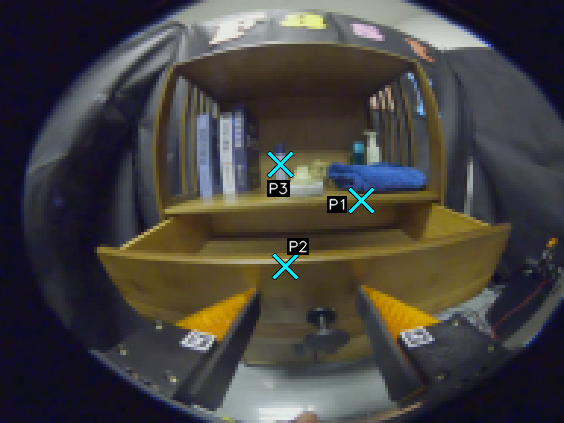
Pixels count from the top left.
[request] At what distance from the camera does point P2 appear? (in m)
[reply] 0.139
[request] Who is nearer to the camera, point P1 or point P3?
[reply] point P1
